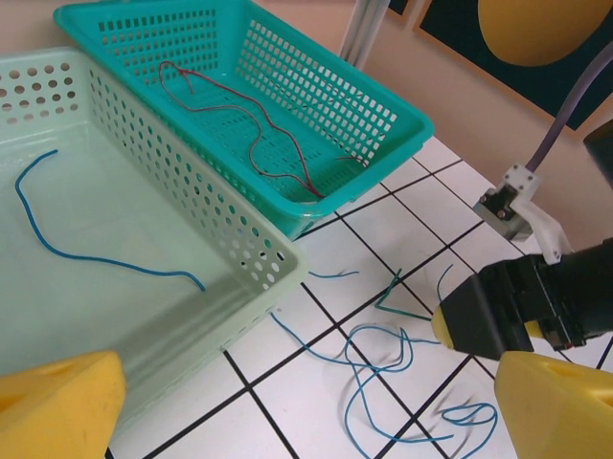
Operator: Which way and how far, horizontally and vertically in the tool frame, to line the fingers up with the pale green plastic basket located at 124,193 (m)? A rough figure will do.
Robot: It's 0.18 meters left and 0.06 meters down.
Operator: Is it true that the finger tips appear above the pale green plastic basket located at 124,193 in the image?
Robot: No.
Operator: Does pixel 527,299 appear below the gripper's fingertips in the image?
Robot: No.
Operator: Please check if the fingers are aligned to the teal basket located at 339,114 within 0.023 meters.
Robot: no
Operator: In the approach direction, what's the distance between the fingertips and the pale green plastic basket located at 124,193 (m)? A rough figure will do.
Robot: 0.29 meters or so.
